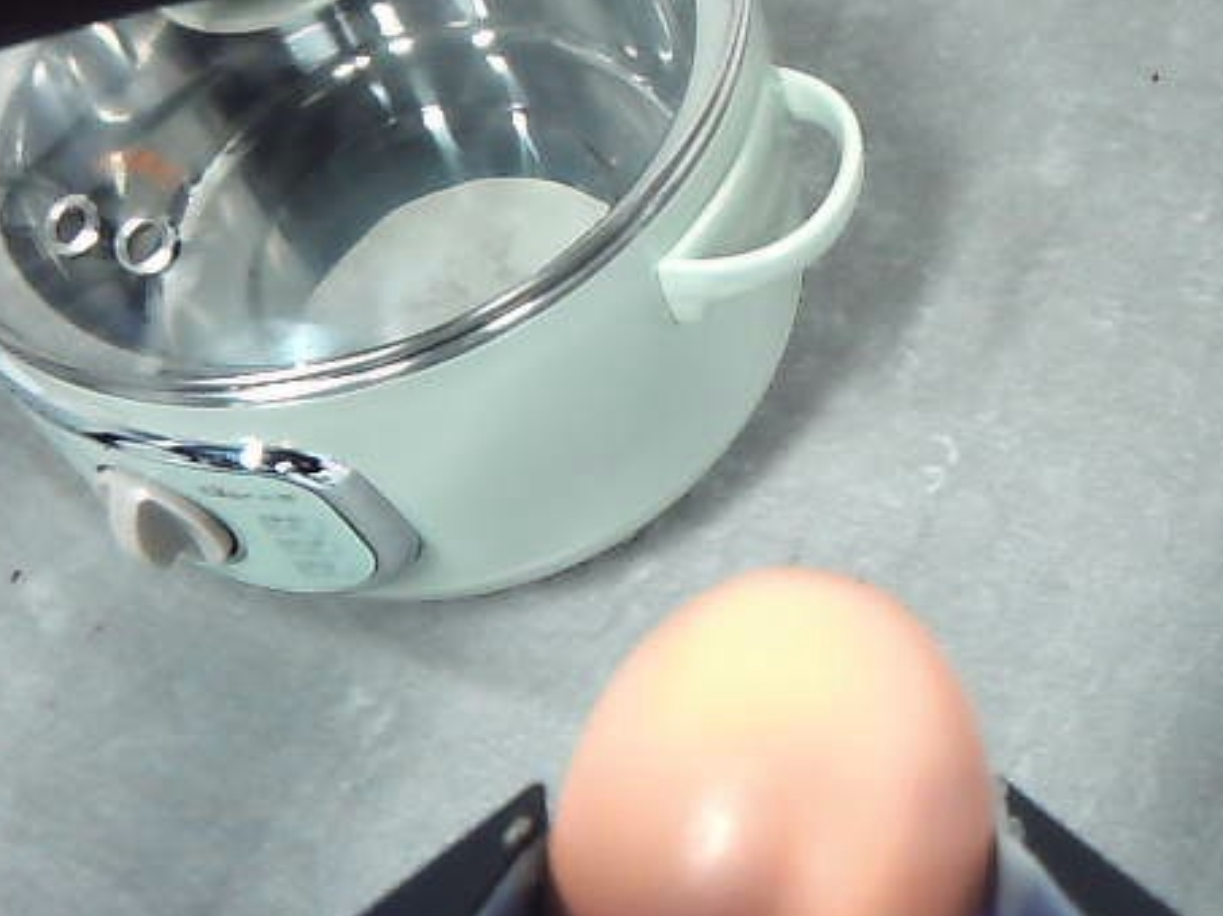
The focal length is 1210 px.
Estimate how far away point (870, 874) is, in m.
0.099
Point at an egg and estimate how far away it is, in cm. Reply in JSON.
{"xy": [773, 841], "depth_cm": 9.8}
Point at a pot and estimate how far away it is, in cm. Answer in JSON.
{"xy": [387, 271], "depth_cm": 43.3}
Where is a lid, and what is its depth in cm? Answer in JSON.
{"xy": [279, 193], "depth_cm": 44.0}
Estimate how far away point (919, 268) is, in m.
0.448
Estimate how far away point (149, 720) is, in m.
0.406
